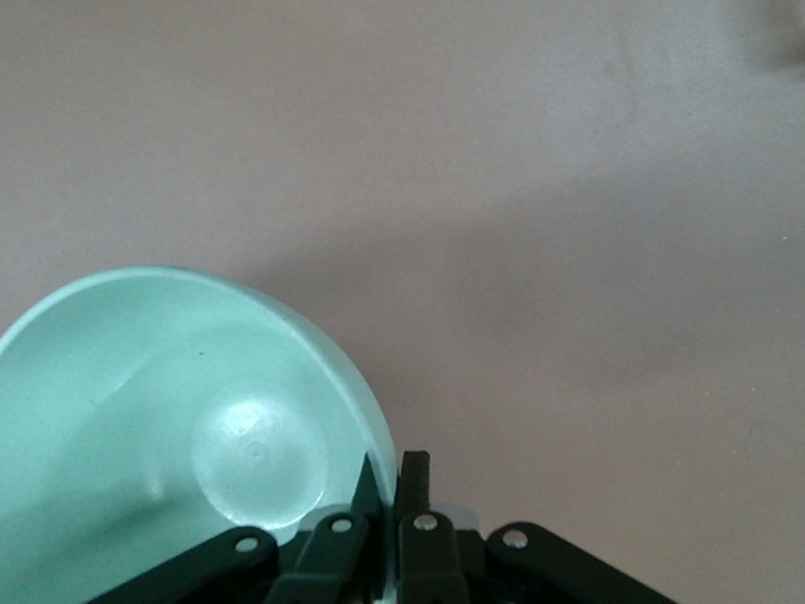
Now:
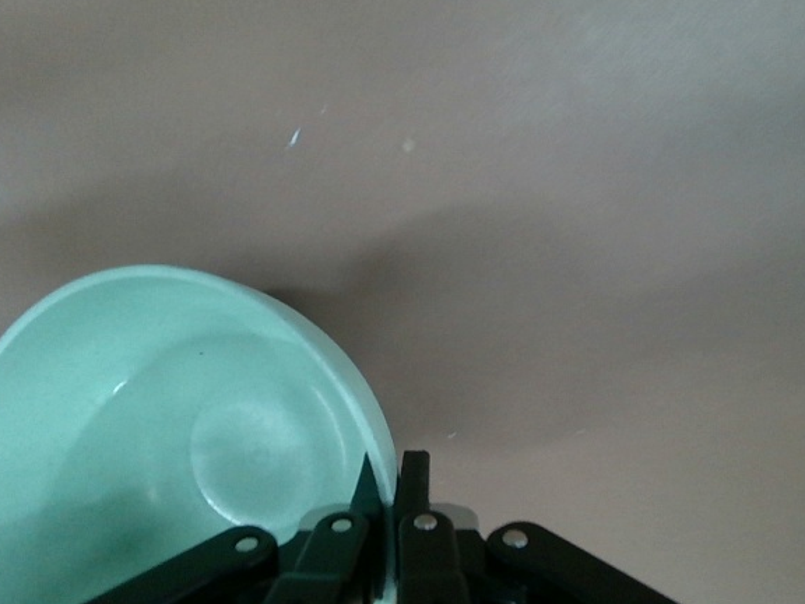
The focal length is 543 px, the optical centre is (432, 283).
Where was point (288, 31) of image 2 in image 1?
[183, 253]
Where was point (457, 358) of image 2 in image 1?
hidden
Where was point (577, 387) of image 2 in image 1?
hidden
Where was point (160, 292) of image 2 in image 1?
moved
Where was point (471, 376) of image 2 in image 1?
hidden
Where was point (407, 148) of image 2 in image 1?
hidden
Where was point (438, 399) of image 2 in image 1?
hidden
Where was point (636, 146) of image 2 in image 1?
[428, 337]
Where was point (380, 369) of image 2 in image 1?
hidden
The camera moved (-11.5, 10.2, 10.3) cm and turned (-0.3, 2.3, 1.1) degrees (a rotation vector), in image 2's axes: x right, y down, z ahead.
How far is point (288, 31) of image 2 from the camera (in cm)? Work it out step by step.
In image 1: (183, 253)
Lens distortion: small
Without the rotation = (183, 253) rotated by (0.3, -2.3, -1.1) degrees = (155, 255)
Disparity in y = 255 - 31 = 224 px
Pixels from centre = 255 - 283 = -28 px
Depth = (focal length * move down - pixels from centre * move ahead) / disparity = (543 * 10.2 - (-28) * 10.3) / 224 = (5538.6 - (-288.4)) / 224 = 5827 / 224 = 26.0 cm
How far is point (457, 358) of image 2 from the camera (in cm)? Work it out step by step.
In image 1: hidden, so can't triangulate
Depth by eye ≈ 28.7 cm
